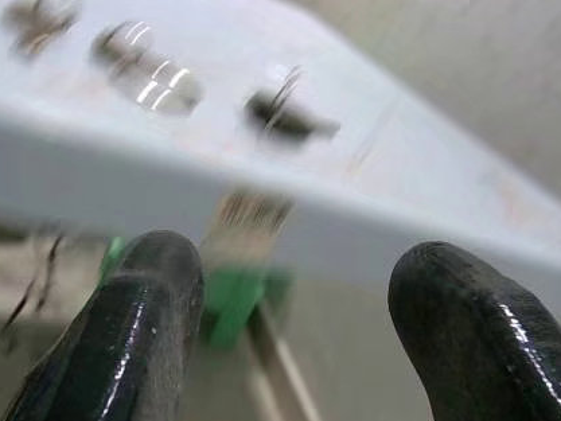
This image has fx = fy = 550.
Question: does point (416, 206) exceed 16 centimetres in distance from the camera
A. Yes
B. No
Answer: A

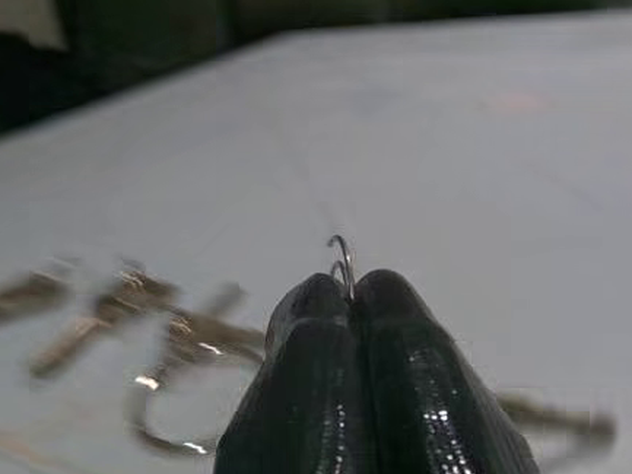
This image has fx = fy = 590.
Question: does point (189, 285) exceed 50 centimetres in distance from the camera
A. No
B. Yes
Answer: A

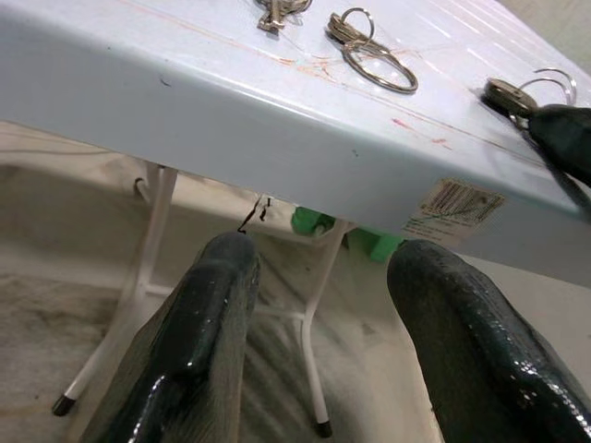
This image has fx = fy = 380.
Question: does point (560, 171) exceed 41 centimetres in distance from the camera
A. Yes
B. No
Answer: B

